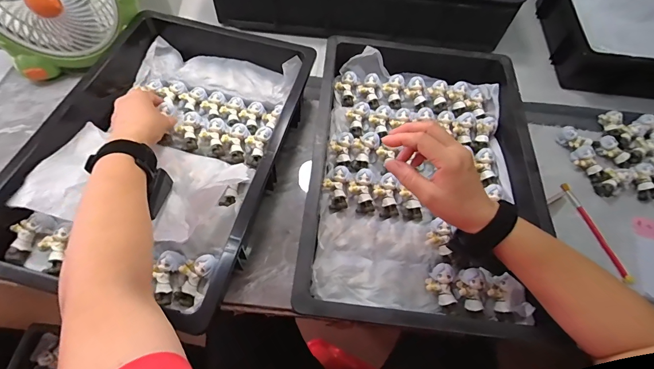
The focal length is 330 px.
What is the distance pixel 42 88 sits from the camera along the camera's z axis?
0.585 meters

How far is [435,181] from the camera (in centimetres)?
34.6

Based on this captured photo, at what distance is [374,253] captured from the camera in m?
0.452

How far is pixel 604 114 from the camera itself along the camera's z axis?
1.817ft

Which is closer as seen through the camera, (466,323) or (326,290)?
(466,323)

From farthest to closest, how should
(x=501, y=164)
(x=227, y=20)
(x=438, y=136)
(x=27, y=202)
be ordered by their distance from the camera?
1. (x=227, y=20)
2. (x=501, y=164)
3. (x=27, y=202)
4. (x=438, y=136)

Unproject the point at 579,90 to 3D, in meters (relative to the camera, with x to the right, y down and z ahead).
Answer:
(0.453, -0.169, 0.603)

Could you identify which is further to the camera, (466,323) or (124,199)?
(466,323)

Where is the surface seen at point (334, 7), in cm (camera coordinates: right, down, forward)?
(1.3, -32.7, 61.9)

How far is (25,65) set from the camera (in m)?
0.548

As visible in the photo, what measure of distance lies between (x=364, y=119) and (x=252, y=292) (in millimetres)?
315

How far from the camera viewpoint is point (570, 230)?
1.662 ft

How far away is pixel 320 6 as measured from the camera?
2.022 feet

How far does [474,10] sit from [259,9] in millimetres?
400

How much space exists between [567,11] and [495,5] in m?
0.132

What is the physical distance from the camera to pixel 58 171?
1.367ft

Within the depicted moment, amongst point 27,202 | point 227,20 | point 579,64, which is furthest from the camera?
point 227,20

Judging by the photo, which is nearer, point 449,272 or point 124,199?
point 124,199

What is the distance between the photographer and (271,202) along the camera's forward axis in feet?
1.676

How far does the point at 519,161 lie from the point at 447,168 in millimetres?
195

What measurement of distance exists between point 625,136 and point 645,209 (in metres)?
0.118

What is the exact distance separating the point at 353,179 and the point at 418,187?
147mm

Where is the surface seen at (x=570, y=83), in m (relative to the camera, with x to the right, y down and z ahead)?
(0.429, -0.178, 0.591)
